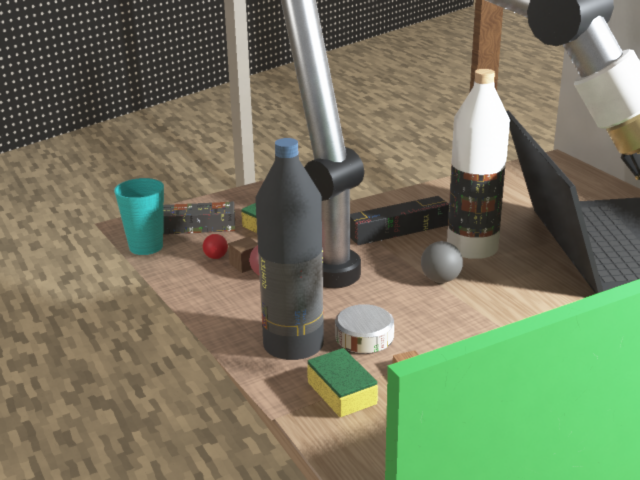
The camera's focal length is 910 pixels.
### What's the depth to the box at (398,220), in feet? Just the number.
5.2

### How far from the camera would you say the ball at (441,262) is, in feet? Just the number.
4.7

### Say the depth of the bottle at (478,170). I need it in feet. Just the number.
4.8

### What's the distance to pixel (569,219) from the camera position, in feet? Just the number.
4.6

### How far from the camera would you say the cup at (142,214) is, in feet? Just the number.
5.0

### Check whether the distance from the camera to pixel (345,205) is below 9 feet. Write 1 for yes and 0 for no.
1

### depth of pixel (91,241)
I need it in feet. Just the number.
10.9

